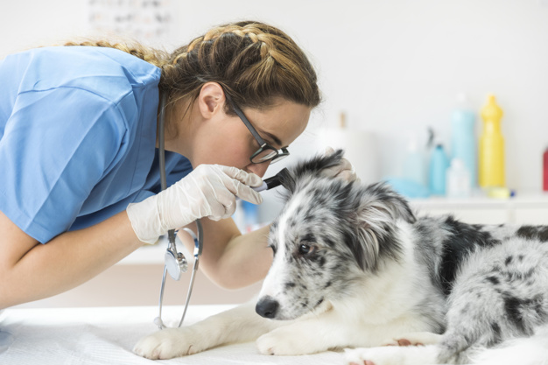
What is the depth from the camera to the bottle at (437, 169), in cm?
382.6
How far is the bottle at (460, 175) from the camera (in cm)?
365.2
